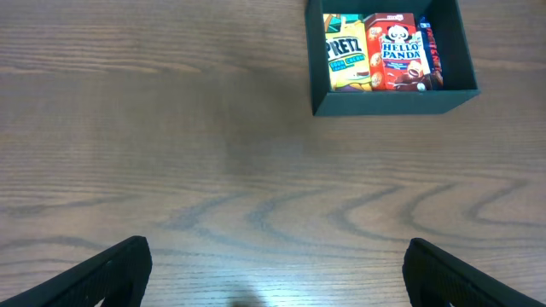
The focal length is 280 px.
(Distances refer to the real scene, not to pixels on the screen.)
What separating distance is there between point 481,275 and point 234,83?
1.257ft

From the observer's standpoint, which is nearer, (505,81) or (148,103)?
(148,103)

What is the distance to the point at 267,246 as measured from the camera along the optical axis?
0.360m

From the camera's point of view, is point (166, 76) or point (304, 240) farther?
point (166, 76)

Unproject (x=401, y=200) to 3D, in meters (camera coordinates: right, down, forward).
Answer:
(0.177, 0.066, 0.385)

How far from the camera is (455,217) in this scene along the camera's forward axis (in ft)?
1.262

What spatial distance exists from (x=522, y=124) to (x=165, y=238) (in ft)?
1.810

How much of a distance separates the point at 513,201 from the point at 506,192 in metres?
0.015

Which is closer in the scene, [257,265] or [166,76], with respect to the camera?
[257,265]

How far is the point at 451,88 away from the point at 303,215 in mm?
277

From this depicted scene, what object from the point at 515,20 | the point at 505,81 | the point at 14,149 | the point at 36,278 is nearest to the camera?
the point at 36,278

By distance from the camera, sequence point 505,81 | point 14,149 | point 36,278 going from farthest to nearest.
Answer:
point 505,81
point 14,149
point 36,278

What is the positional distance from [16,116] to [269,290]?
1.361 ft

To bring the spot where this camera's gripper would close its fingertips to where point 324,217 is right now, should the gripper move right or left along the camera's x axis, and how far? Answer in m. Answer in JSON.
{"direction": "right", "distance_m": 0.068}

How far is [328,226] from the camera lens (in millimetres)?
371

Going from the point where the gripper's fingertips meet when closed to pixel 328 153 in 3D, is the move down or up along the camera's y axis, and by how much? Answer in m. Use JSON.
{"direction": "up", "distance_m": 0.035}

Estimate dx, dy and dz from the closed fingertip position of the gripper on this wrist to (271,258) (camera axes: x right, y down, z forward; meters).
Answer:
(-0.003, 0.102, 0.261)

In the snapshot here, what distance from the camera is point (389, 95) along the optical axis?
0.338m

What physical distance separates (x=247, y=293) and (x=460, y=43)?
43.0cm

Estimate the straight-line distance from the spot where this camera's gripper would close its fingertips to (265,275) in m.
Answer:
0.283

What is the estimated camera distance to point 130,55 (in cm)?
40.8

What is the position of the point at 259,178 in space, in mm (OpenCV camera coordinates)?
(-20, 34, 379)

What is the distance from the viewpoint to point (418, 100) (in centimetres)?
35.9

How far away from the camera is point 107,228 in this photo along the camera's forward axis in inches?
13.85

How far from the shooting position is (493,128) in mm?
420

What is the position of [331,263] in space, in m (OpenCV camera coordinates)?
(0.074, 0.143, 0.360)

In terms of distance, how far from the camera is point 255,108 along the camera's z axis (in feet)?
1.319
